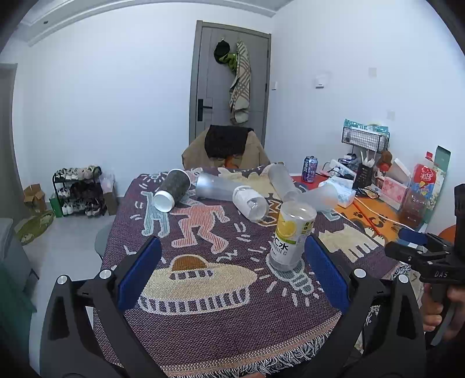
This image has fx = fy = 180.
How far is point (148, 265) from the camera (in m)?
0.087
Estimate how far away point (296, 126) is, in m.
1.521
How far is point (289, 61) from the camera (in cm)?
140.9
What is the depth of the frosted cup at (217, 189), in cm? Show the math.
Actual size: about 7.0 cm
Edge pixels: (215, 199), (220, 177)
Size in the image = sqrt((220 - 215)^2 + (199 - 177)^2) = 23 px
Distance from the camera = focal length * actual size / size in the image = 180 * 7.0 / 23 = 54.8 cm
